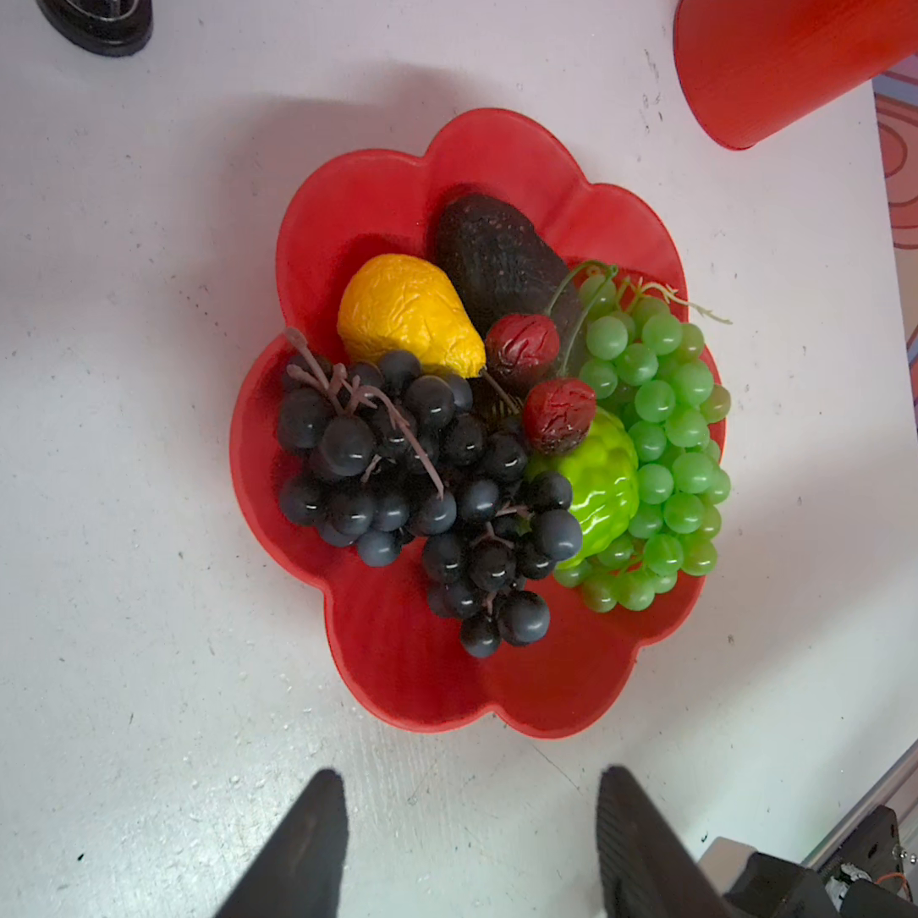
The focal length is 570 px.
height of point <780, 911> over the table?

Approx. 12.5 cm

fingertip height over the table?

Approx. 16.8 cm

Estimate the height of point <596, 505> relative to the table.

Approx. 7.0 cm

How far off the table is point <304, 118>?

Approx. 0.0 cm

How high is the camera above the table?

Approx. 25.0 cm

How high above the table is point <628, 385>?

Approx. 5.6 cm

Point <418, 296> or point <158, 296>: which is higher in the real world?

Point <418, 296>

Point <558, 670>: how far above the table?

Approx. 3.3 cm

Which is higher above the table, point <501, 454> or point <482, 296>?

Point <501, 454>

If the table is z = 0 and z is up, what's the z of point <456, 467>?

Approx. 6.2 cm

